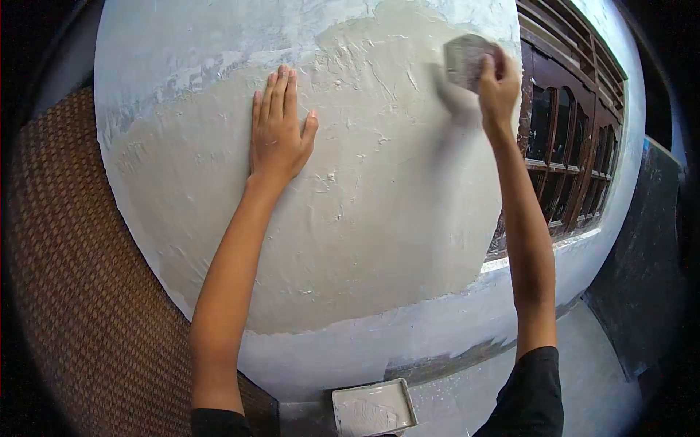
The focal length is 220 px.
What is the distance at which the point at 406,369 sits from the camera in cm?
93.6

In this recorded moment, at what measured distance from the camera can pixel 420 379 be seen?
114.3cm

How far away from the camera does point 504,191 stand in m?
0.262

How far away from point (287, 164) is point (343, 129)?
0.107 m

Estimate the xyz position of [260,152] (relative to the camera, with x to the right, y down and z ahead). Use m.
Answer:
(-0.120, -0.096, 0.275)

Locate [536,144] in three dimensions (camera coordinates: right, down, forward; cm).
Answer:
(50.1, -21.3, 41.6)

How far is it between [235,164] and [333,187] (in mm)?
172

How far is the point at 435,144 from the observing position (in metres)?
0.352

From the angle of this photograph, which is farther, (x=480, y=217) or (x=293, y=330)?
(x=293, y=330)

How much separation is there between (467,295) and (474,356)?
2.802 feet

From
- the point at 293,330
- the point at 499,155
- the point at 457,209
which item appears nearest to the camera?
the point at 499,155

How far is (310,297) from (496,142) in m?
0.496

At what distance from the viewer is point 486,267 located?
1.901 ft

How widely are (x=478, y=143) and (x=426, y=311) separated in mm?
503

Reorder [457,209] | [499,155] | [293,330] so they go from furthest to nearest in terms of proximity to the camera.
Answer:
[293,330]
[457,209]
[499,155]

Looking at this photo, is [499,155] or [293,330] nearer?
[499,155]

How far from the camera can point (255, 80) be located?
0.259 metres

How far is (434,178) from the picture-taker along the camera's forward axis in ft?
1.281

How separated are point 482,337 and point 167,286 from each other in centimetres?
131.4

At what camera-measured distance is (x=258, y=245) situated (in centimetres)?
27.1

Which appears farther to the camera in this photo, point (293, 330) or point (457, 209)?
point (293, 330)

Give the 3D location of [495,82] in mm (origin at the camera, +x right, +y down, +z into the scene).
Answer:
(203, -197, 215)

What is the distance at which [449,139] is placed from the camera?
34.6cm
